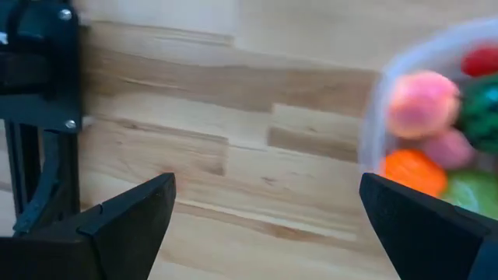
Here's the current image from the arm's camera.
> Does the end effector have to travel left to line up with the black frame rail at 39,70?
yes
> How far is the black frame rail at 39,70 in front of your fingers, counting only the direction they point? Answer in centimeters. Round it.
around 15 cm
